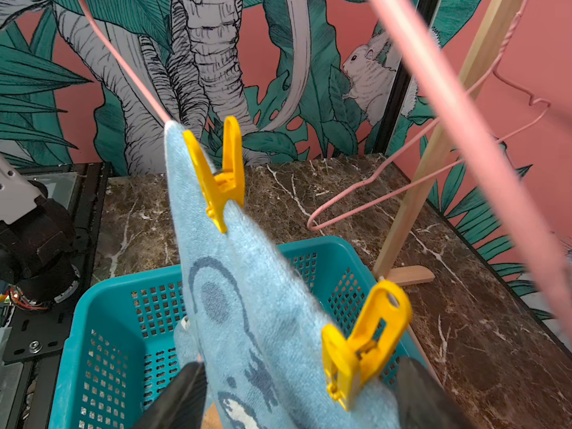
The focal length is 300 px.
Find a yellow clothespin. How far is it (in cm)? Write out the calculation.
Location: (222, 188)
Edges: (200, 183), (243, 170)
Apparent span = sqrt((243 - 200)^2 + (183 - 170)^2) = 45 px
True span: about 2.2 cm
Depth = focal length * true span / apparent span = 300 * 2.2 / 45 = 14.7 cm
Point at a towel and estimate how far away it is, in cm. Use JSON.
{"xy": [254, 322], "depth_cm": 13.9}
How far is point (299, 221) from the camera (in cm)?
62.3
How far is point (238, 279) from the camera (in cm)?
14.8
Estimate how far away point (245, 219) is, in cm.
13.8
